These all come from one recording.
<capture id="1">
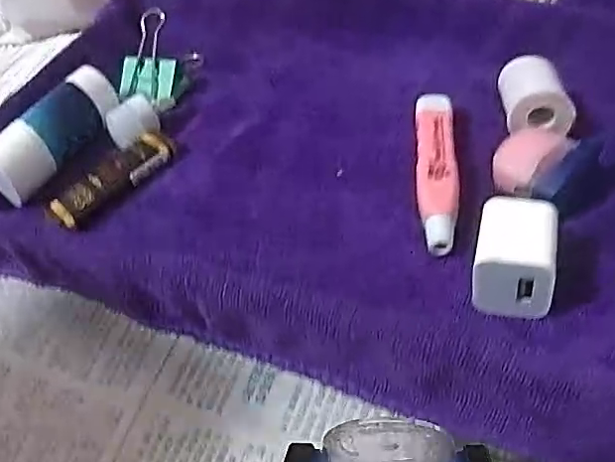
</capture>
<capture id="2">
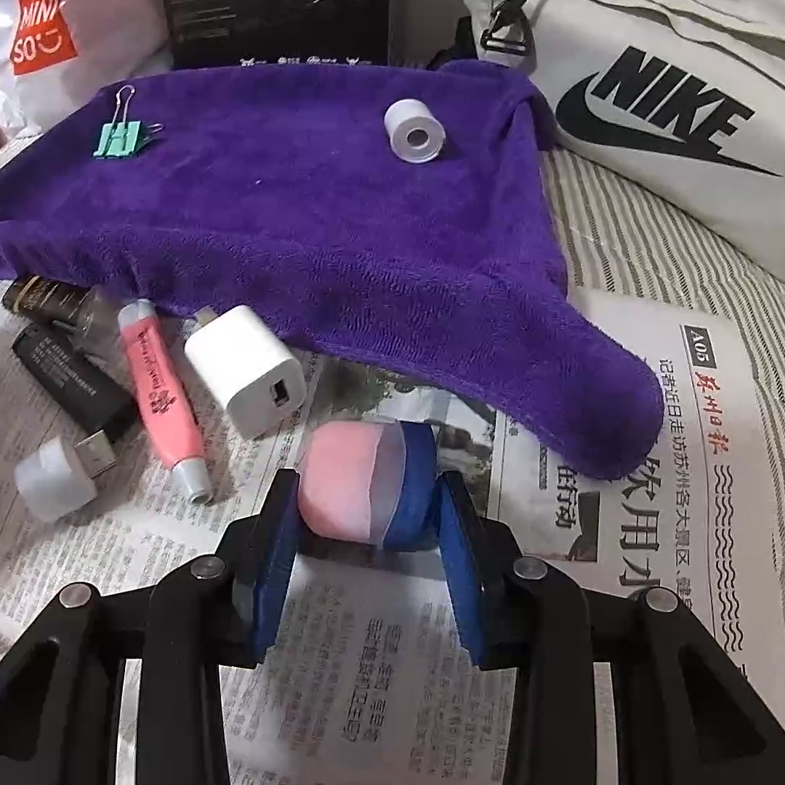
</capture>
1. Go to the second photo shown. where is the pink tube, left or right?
Left.
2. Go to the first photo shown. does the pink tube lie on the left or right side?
Right.
